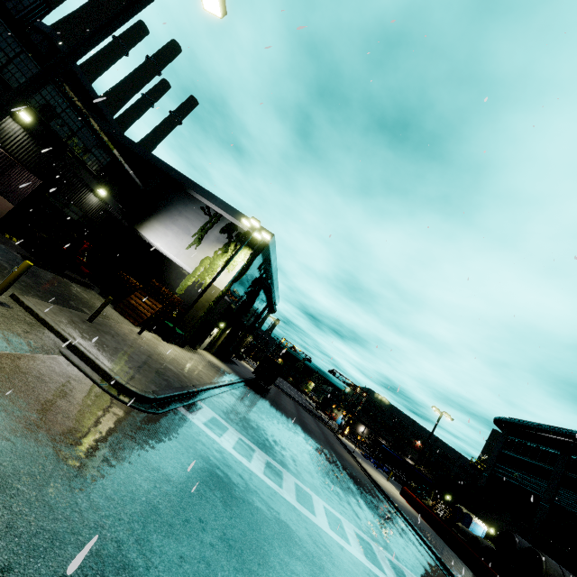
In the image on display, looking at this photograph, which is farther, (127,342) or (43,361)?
(127,342)

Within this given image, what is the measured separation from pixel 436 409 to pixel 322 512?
2738 centimetres

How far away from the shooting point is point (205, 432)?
391 inches

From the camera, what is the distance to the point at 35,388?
5863mm

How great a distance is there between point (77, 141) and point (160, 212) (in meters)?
7.65

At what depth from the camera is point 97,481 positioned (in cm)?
475

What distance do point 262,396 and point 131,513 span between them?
26.1 metres

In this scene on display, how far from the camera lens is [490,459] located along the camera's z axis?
34625 millimetres

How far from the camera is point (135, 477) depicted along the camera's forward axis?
18.0ft

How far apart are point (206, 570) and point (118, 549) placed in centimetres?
156

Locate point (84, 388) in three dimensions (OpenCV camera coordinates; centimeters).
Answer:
(-507, 247, 716)

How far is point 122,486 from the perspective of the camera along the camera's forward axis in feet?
16.5

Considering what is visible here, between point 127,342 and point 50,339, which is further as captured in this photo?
point 127,342

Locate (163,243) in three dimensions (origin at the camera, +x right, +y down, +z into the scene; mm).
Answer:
(-9819, -3509, 22688)

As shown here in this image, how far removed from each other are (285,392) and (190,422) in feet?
158

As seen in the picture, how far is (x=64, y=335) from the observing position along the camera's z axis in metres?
8.45

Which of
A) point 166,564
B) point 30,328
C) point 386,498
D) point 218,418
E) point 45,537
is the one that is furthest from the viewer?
point 386,498

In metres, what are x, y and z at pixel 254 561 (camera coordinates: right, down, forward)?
(-0.66, 5.31, 5.61)

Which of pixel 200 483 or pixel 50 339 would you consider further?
pixel 50 339

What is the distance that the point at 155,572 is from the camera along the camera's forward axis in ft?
13.1

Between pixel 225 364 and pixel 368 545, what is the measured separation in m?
21.7

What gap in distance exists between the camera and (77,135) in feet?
52.7

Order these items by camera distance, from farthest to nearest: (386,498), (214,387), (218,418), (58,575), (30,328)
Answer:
(386,498) → (214,387) → (218,418) → (30,328) → (58,575)
